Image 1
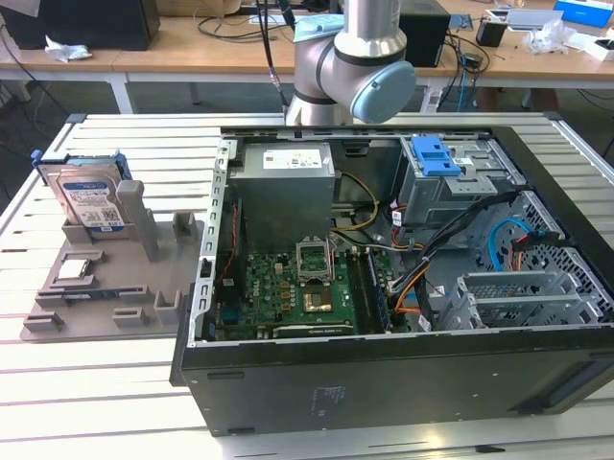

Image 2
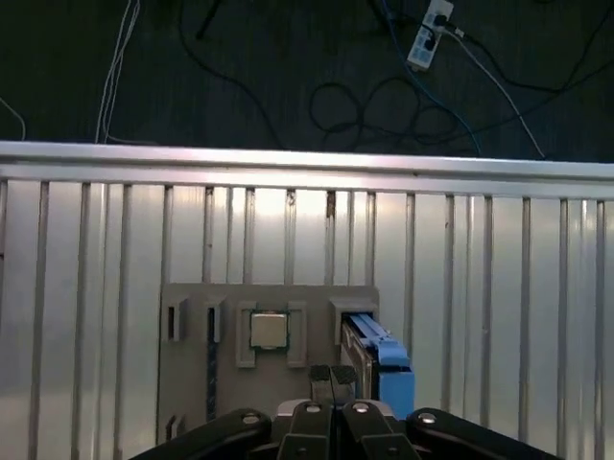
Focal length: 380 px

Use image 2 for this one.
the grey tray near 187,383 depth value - 35.9 centimetres.
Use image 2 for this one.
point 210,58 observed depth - 122.6 centimetres.
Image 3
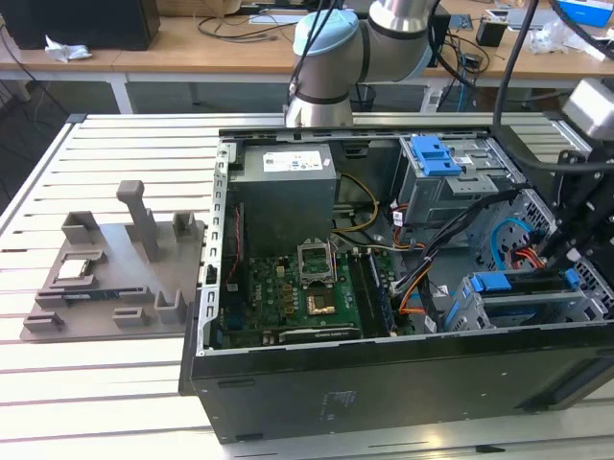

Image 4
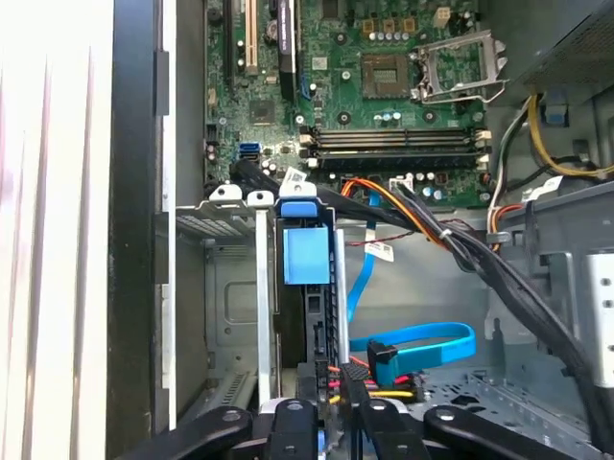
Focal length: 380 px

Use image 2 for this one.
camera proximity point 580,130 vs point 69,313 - Point 69,313.
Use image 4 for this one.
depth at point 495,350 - 33.1 centimetres.
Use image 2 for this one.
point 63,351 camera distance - 36.2 centimetres.
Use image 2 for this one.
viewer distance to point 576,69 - 129.0 centimetres.
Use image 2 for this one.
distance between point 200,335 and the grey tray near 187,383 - 4.8 centimetres.
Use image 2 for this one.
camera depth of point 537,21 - 128.4 centimetres.
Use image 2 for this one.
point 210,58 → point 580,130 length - 126.7 centimetres.
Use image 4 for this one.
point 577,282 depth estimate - 23.1 centimetres.
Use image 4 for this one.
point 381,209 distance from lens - 27.6 centimetres.
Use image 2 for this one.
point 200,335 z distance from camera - 36.0 centimetres.
